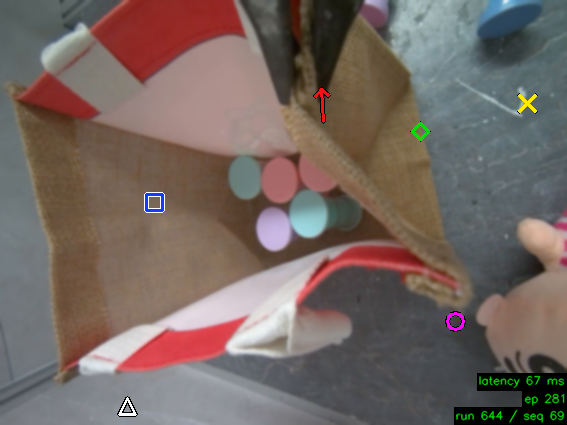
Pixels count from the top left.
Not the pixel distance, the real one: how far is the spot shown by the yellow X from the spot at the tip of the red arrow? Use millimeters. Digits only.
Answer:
256
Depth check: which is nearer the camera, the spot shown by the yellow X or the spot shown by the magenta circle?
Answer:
spot shown by the yellow X
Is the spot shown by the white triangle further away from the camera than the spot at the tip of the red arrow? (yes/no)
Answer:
yes
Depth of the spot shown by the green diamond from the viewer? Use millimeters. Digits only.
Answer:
217
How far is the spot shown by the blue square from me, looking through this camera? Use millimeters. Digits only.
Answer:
227
